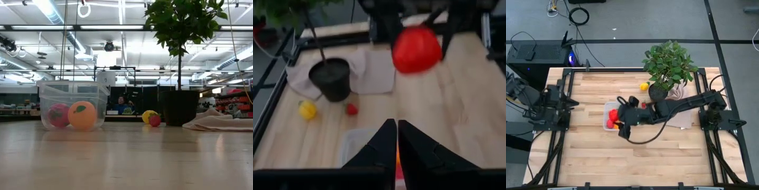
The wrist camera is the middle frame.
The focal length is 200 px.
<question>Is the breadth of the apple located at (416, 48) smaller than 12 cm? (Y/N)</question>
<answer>Y.</answer>
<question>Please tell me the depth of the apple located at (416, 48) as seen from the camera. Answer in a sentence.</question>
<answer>The distance between the lens and the apple located at (416, 48) is 23.1 cm.</answer>
